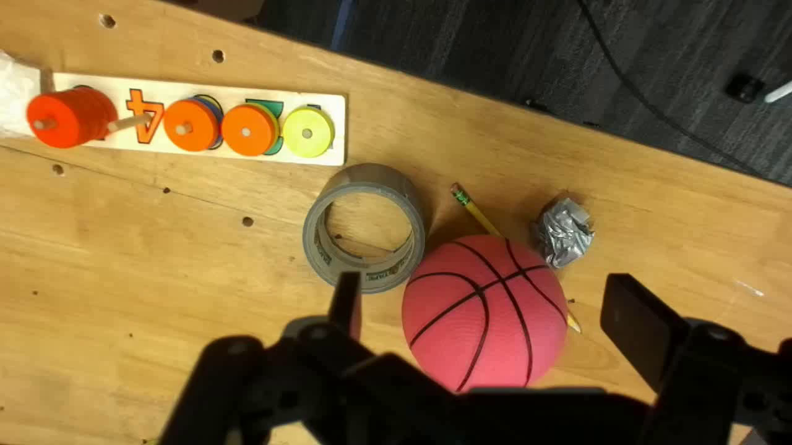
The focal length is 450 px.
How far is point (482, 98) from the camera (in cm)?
33.3
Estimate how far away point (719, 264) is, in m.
0.379
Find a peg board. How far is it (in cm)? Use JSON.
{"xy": [216, 118], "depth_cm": 32.3}
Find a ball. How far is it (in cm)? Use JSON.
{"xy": [486, 314], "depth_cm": 28.1}
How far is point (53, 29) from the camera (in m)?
0.326
